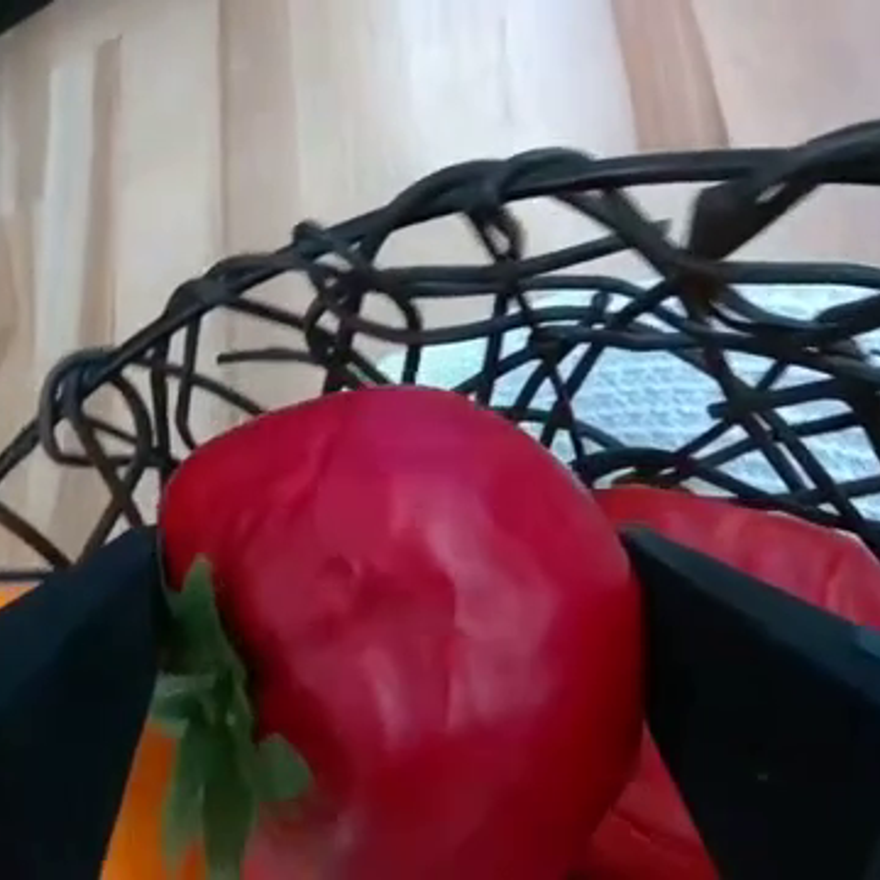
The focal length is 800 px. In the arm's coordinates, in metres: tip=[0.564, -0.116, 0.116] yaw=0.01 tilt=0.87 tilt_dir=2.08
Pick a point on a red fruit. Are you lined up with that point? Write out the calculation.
Red fruit: at (397, 609)
Spot straight below the gripper: (413, 580)
Error right in the image ≈ 0.009 m
Error up in the image ≈ -0.009 m
Image right, in the arm's axes = (cos(yaw), sin(yaw)) = (cos(0.01), sin(0.01)) = (1.000, 0.010)
Image up, in the arm's axes = (-sin(yaw), cos(yaw)) = (-0.010, 1.000)
Move = error right · image right + error up · image up = 0.009 · (1.000, 0.010) + (-0.009) · (-0.010, 1.000) = (0.009, -0.009) m
Goal = tip + move = (0.564, -0.116) + (0.009, -0.009) = (0.573, -0.125) m
Length of the move = √(0.009² + (-0.009)²) = 0.013 m
Lined up (within 0.02 m)? 0.013 < 0.02, so yes
